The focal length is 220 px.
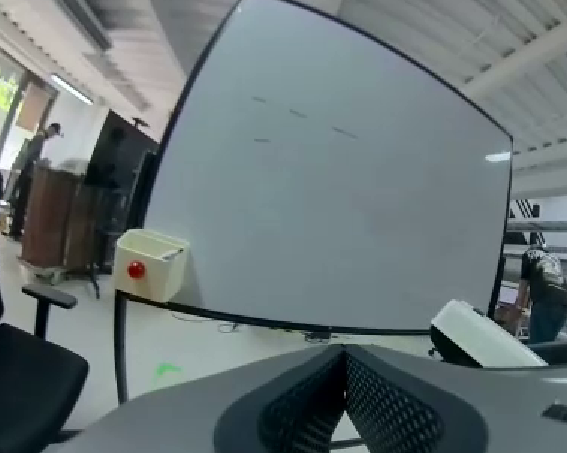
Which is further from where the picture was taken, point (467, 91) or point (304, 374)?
point (467, 91)

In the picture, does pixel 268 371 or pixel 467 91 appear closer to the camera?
pixel 268 371

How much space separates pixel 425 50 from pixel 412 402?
248.7 cm

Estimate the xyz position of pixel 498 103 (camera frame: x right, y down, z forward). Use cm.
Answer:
(215.9, -138.1, 150.5)

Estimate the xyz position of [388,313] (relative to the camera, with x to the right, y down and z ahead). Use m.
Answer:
(0.287, 0.251, 0.564)

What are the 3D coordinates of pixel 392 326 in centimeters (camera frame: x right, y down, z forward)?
(30.5, 29.8, 56.6)

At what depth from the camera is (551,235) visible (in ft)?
5.921

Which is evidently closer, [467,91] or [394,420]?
[394,420]

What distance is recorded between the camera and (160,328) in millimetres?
1354

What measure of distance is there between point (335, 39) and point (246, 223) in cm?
58.0

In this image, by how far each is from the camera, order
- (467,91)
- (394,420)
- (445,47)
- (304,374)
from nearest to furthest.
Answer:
(394,420) < (304,374) < (445,47) < (467,91)

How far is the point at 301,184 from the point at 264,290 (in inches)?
10.44

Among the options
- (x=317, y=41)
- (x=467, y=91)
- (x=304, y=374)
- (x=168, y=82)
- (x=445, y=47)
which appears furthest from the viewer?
(x=168, y=82)

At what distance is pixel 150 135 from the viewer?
10.628 feet

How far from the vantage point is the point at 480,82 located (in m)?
1.381

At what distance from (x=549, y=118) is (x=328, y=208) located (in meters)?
3.035

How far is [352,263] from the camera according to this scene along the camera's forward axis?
55.2 cm

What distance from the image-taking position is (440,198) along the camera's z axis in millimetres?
581

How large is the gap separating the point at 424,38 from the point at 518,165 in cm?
223.8

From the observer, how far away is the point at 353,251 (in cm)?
55.2

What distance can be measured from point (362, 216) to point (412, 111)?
0.377 meters

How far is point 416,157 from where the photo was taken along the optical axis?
1.874 feet

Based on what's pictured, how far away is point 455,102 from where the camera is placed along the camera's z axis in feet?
1.937
